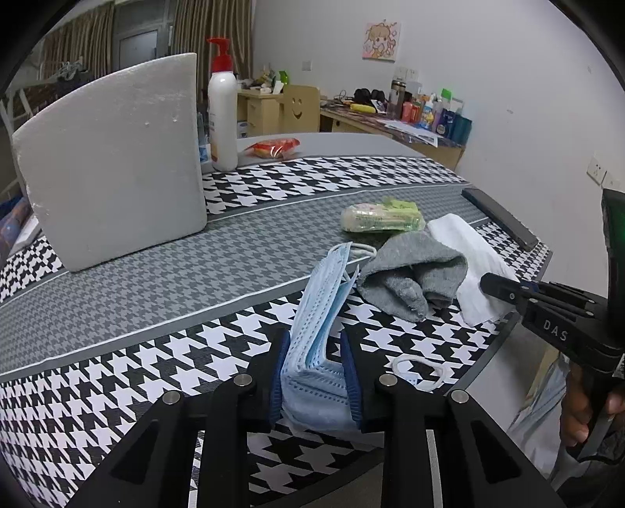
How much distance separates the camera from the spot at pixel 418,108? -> ~35.6 in
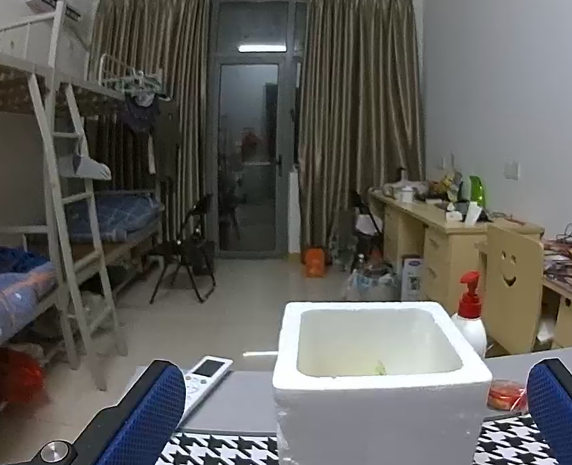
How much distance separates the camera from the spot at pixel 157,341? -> ~90.9 in
